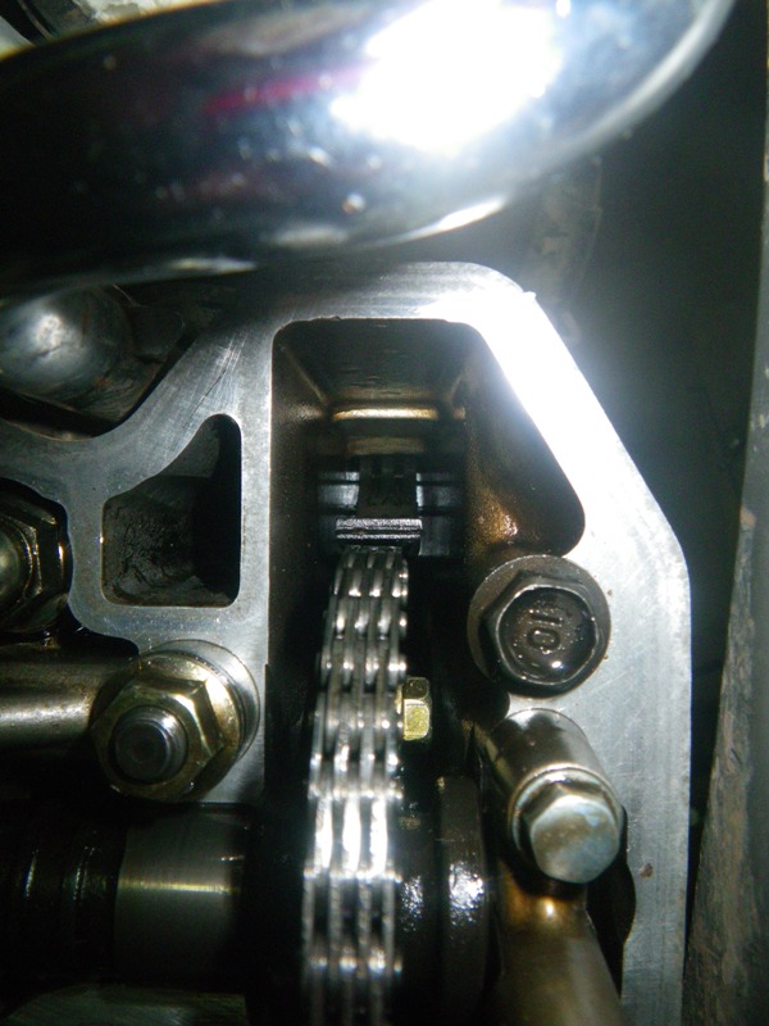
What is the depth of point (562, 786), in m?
0.089
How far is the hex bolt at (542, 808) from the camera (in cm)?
9.6
